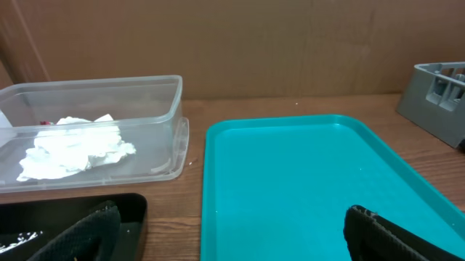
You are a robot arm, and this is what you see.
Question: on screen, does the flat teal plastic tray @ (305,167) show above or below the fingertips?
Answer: Above.

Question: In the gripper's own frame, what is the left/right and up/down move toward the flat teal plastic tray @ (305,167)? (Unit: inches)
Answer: 4.5 in right / 5.6 in down.

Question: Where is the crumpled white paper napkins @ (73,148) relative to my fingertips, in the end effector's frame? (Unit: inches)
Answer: 9.0 in left / 3.9 in down / 8.6 in forward.

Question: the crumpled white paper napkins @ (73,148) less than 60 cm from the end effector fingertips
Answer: Yes.

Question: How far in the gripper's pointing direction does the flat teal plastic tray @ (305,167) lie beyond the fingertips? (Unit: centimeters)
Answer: 23.6 cm.

